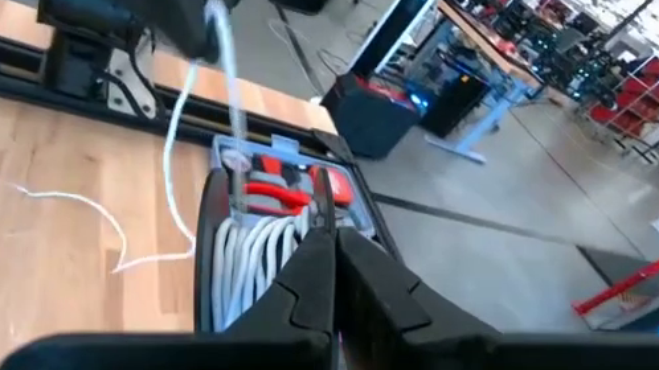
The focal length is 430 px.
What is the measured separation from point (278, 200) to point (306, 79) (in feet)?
8.43

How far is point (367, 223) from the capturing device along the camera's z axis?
555 millimetres

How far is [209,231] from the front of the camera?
11.5cm

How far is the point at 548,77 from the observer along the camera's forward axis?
10.697 feet

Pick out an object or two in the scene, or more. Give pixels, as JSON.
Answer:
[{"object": "thin white cord", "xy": [246, 251]}]

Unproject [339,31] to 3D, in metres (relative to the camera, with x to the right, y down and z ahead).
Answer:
(0.088, -1.498, 4.131)

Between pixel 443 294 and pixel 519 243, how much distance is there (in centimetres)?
115.4

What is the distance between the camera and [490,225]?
114.36 inches

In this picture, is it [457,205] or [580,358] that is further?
[457,205]

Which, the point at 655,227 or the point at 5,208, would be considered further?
the point at 655,227

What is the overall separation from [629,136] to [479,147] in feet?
9.02

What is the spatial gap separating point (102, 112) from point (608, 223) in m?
4.96

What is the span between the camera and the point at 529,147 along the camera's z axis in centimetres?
490.3

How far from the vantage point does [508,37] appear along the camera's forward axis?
11.218 feet

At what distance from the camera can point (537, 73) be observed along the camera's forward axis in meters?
3.25

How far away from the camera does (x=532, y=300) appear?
2.51 m

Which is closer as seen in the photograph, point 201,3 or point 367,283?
point 367,283

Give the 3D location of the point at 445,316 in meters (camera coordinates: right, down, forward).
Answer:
(0.017, 0.019, 0.064)
